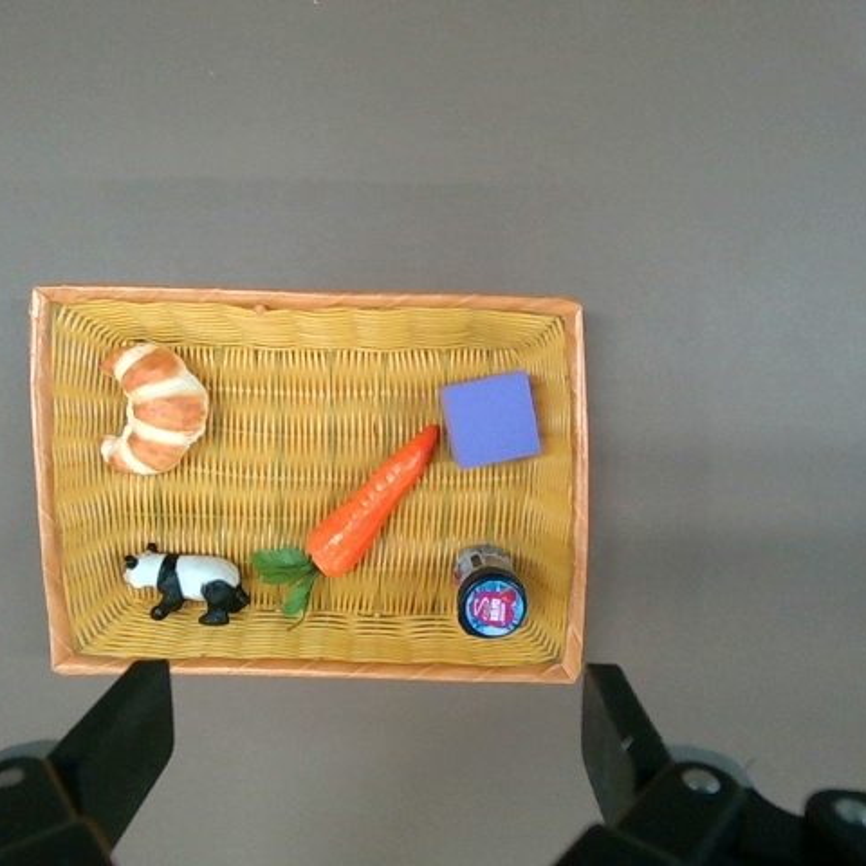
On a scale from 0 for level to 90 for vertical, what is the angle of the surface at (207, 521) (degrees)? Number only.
1

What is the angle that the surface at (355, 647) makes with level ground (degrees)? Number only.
74

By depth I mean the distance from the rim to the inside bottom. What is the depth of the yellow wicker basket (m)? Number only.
0.06

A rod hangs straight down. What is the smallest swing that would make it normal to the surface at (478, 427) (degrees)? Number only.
0

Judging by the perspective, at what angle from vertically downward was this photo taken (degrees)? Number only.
4

